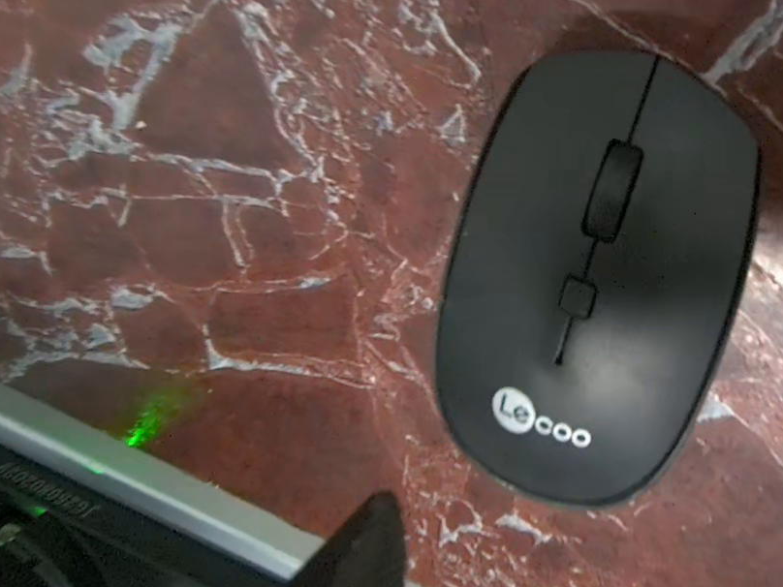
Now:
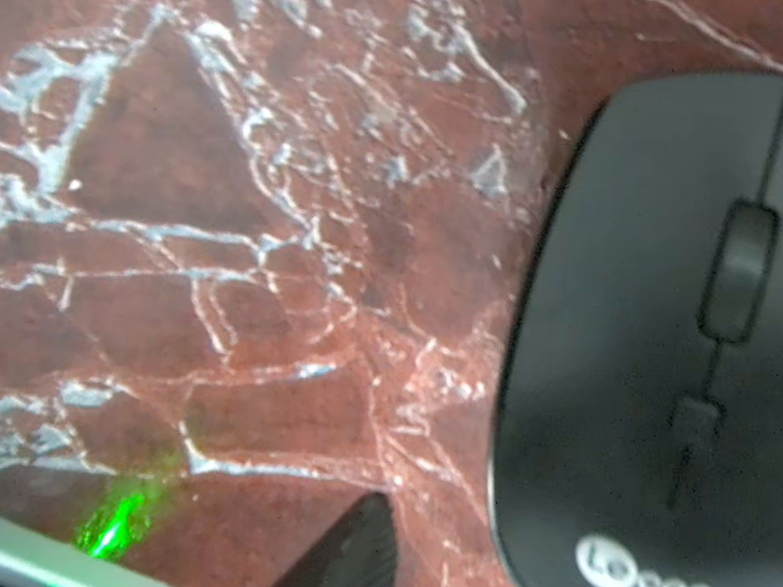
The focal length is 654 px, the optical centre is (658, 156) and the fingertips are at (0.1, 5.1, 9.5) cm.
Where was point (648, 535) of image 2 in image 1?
[544, 385]
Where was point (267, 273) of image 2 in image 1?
[282, 201]
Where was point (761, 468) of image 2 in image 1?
[624, 336]
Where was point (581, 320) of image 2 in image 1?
[500, 227]
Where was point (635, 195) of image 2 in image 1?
[543, 135]
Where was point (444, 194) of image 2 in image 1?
[418, 142]
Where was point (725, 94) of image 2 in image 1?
[609, 65]
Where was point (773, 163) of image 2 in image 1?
[640, 115]
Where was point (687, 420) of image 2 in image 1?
[571, 297]
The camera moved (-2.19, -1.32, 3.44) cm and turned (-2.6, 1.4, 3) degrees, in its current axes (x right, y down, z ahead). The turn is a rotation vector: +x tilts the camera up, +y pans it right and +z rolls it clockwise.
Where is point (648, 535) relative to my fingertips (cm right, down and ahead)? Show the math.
Match in image 1: (544, 385)
Lens distortion: small
With the camera's turn undone = (544, 385) rotated by (2.6, -1.4, -3) degrees = (541, 359)
Parallax in y = 359 − 535 = -176 px
Pixels from centre = 359 − 156 = 203 px
Depth = (focal length × move down − pixels from centre × move ahead) / parallax = (654 × (-1.32) − 203 × 3.44) / (-176) = (-863.28 − 698.32) / (-176) = -1561.6 / (-176) = 8.9 cm
Right of the camera ≈ -0.1 cm
Down from the camera ≈ 4.8 cm
From the fingertips = (right, down, depth) − fingertips = (-0.1, 4.8, 8.9) − (0.1, 5.1, 9.5) = (-0.2, -0.3, -0.6) cm
Would the fingertips close on that exact spot? yes
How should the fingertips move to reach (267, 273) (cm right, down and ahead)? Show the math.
Match in image 1: (282, 201)
Lens distortion: small
With the camera's turn undone = (282, 201) rotated by (2.6, -1.4, -3) degrees = (264, 192)
Parallax in y = 192 − 273 = -81 px
Pixels from centre = 192 − 156 = 36 px
Depth = (focal length × move down − pixels from centre × move ahead) / parallax = (654 × (-1.32) − 36 × 3.44) / (-81) = (-863.28 − 123.84) / (-81) = -987.12 / (-81) = 12.2 cm
Right of the camera = (x − centre x) × depth / focal length = (267 − 658) × 12.2 / 654 = -7.3 cm
Down from the camera = (y − centre y) × depth / focal length = (273 − 156) × 12.2 / 654 = 2.2 cm
From the fingertips = (right, down, depth) − fingertips = (-7.3, 2.2, 12.2) − (0.1, 5.1, 9.5) = (-7.4, -2.9, 2.7) cm
Would the fingertips close on that exact spot? no
